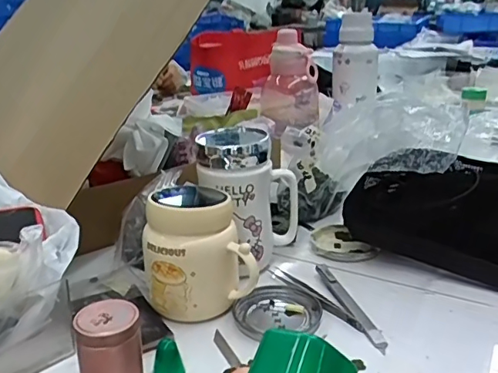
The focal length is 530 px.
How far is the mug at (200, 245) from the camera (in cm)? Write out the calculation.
Edge pixels: (200, 186), (200, 322)
Actual size across the line of sight ≈ 12.7 cm
Size in the image = 322 - 186 = 136 px
Distance from the camera = focal length × actual size / size in the image = 530 × 12.7 / 136 = 49.5 cm
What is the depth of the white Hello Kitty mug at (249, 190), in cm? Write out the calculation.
Edge pixels: (211, 130), (292, 242)
Actual size across the line of sight ≈ 14.4 cm
Size in the image = √((292 - 211)² + (242 - 130)²) = 138 px
Distance from the camera = focal length × actual size / size in the image = 530 × 14.4 / 138 = 55.3 cm
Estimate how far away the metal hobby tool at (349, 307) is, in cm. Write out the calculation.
Edge pixels: (316, 264), (386, 349)
Actual size across the line of sight ≈ 10.3 cm
Size in the image = √((386 - 316)² + (349 - 264)²) = 110 px
Distance from the camera = focal length × actual size / size in the image = 530 × 10.3 / 110 = 49.6 cm
